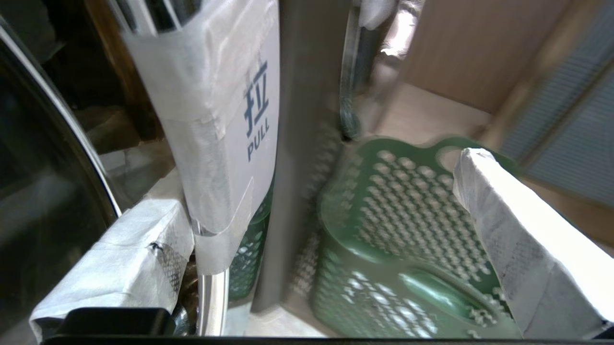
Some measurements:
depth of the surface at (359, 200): 60 cm.
